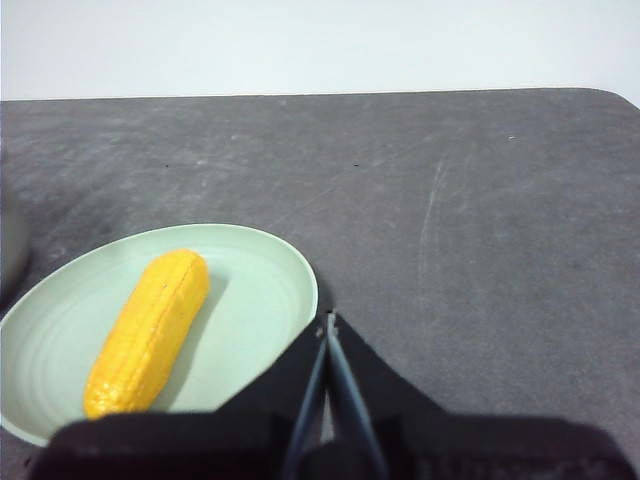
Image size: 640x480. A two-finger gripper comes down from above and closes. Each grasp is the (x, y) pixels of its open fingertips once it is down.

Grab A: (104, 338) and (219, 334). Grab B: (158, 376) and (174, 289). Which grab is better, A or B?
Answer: A

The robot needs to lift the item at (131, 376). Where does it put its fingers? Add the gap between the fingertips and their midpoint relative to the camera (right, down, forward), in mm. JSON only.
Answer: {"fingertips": [[95, 344], [214, 359]], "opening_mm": 80, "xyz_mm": [-107, 69, 277]}

